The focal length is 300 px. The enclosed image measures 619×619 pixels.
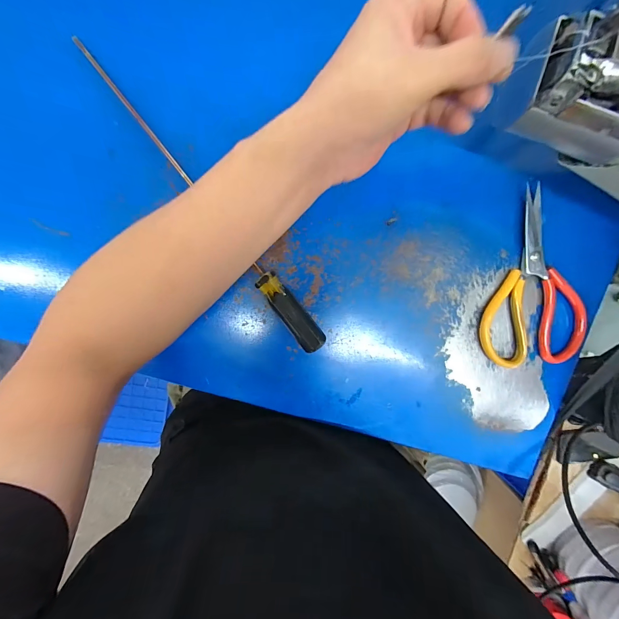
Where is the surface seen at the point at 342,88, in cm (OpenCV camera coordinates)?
(1.9, -12.3, 16.7)

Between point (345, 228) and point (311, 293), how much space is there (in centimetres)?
7.8

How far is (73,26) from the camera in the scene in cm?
59.2

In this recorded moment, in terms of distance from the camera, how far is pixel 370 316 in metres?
0.334

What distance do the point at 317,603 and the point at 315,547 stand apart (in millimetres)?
32

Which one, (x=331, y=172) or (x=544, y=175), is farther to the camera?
(x=544, y=175)

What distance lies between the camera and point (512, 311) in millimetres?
336

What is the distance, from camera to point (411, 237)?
0.326 metres

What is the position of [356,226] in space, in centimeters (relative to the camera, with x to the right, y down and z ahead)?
(5.1, -8.9, 32.0)

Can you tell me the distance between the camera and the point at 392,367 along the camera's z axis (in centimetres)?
34.2

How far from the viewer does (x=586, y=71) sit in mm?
175

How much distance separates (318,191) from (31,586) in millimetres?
258

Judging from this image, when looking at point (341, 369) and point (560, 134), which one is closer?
point (560, 134)

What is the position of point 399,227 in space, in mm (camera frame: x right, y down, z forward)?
(97, -88, 323)

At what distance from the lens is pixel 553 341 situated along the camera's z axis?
0.344m

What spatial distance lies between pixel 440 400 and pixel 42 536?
346 millimetres

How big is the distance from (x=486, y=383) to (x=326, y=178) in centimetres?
29.8

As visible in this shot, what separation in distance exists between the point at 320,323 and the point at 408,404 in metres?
0.140

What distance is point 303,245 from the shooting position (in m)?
0.320

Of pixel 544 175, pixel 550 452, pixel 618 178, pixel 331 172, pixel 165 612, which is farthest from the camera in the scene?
pixel 550 452

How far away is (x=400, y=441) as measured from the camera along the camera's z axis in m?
0.349

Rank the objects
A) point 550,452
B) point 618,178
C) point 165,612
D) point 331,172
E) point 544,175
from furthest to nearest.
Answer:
point 550,452 > point 544,175 > point 618,178 > point 331,172 > point 165,612

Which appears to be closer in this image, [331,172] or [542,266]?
[331,172]
